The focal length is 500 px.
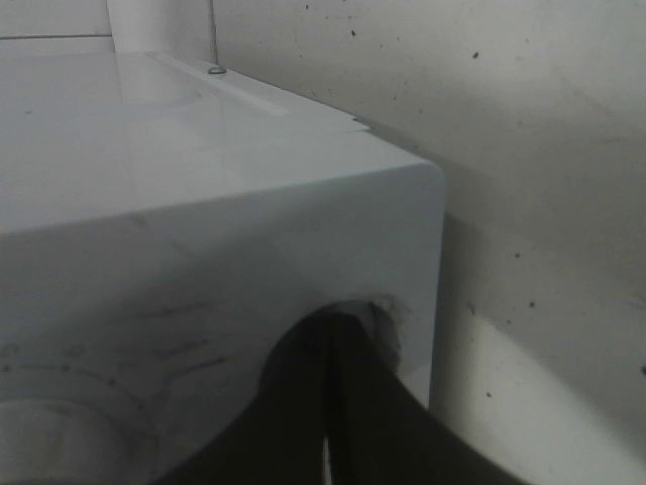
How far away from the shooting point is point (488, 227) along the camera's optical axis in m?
0.126

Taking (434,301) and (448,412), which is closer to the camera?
(434,301)

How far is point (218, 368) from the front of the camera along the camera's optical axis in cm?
9.8

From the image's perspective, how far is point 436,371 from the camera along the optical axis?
6.26 inches

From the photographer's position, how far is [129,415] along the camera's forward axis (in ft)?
0.304

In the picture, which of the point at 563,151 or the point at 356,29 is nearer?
the point at 563,151

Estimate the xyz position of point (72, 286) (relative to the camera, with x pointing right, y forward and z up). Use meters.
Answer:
(-0.040, 0.081, -0.010)

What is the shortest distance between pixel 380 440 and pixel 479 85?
86mm

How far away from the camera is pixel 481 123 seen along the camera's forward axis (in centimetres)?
12.2

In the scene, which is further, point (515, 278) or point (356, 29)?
point (356, 29)

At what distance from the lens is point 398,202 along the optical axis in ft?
0.346

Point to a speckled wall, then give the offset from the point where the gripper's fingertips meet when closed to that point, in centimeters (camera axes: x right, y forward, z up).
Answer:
(535, 152), offset (4.5, -1.1, 4.7)

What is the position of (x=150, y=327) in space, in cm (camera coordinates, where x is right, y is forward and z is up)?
(-3.0, 8.9, -1.8)

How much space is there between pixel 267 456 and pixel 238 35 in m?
0.250

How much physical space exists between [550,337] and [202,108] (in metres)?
0.116

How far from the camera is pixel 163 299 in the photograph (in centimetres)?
8.8

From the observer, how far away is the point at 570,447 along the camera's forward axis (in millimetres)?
115

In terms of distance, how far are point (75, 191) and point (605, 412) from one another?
112mm
